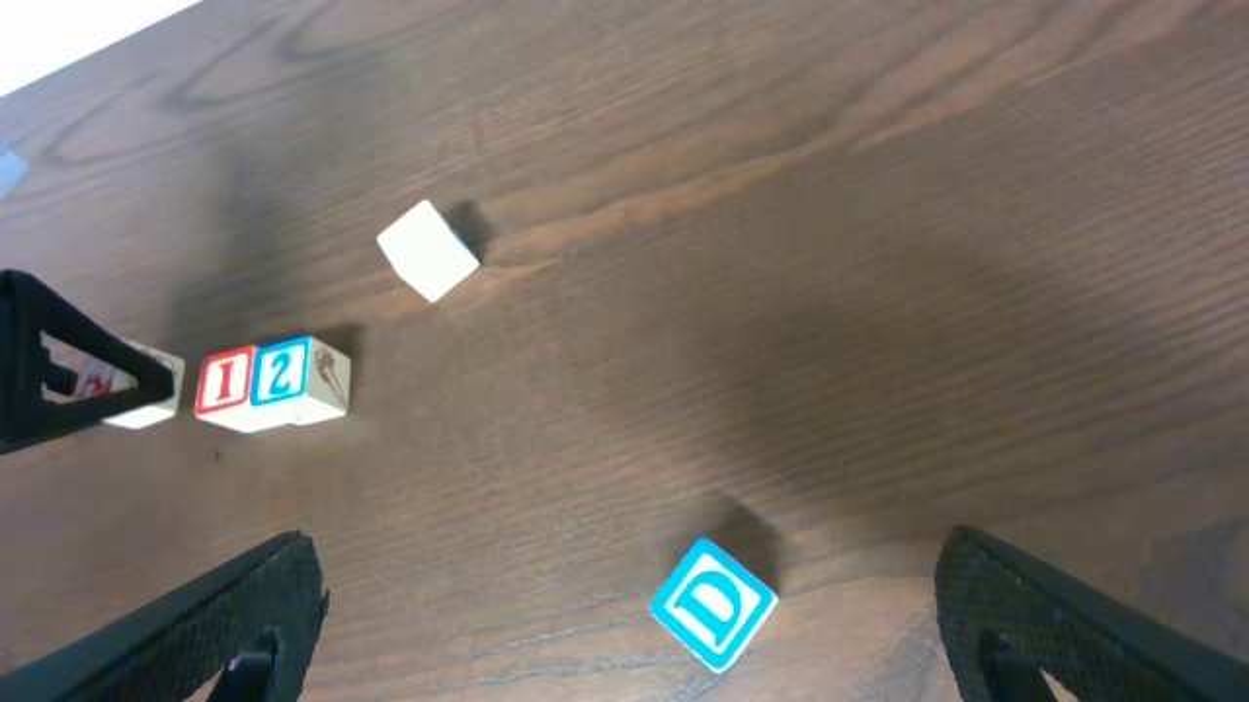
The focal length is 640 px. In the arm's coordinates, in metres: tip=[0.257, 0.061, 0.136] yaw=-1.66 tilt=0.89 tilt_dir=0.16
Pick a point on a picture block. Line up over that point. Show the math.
Picture block: at (301, 379)
Where the gripper would land: (726, 607)
Gap right in the picture ~ -0.179 m
Gap up in the picture ~ 0.092 m
Picture right, in the arm's axes = (cos(yaw), sin(yaw)) = (cos(-1.66), sin(-1.66)) = (-0.089, -0.996)
Picture up, in the arm's axes = (-sin(yaw), cos(yaw)) = (0.996, -0.089)
Move = gap right * picture right + gap up * picture up = -0.179 * (-0.089, -0.996) + 0.092 * (0.996, -0.089) = (0.108, 0.170) m
Target = tip + move = (0.257, 0.061) + (0.108, 0.170) = (0.365, 0.231) m
Distance to move = sqrt(0.108**2 + 0.170**2) = 0.201 m
Already lined up (within 0.02 m)? 0.201 >= 0.02, so no
